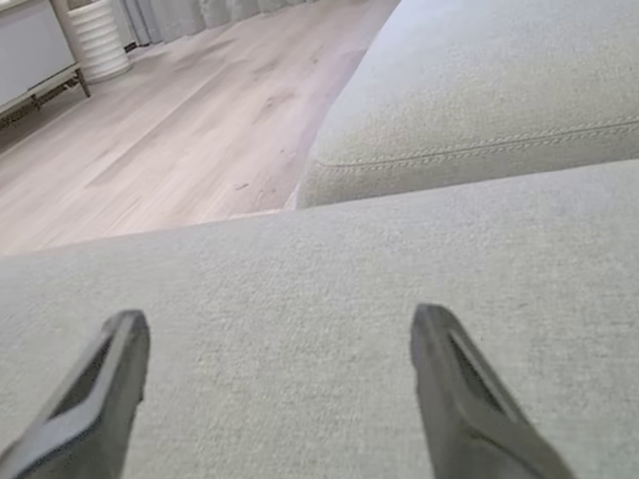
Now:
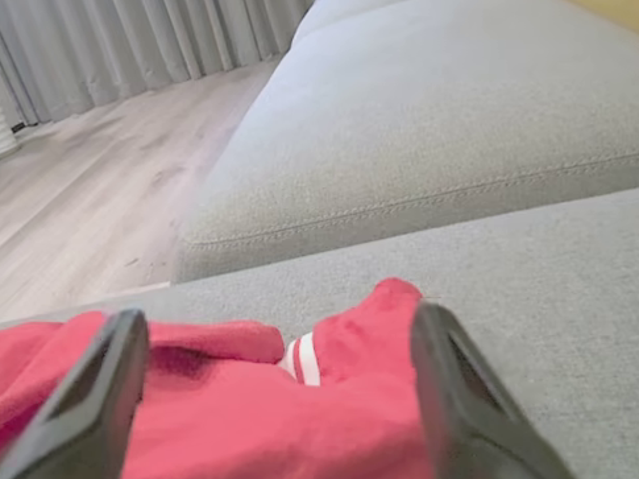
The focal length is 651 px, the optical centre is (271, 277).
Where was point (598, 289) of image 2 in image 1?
out of view
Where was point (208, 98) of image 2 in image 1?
[324, 21]
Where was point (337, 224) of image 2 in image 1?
[495, 153]
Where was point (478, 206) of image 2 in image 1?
out of view
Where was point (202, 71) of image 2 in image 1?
out of view
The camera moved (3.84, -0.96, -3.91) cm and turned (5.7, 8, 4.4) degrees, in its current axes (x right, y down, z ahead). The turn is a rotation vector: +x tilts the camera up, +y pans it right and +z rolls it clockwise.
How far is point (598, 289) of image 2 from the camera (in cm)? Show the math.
In image 1: out of view, so can't triangulate
Depth ≈ 29.3 cm
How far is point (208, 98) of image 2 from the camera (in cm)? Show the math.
In image 1: (324, 21)
Lens distortion: small
With the camera's turn undone = (324, 21) rotated by (-5.7, -8, -4.4) degrees = (216, 93)
Parallax in x = 216 - 208 = 8 px, too small to triangulate
Depth ≈ 301.7 cm
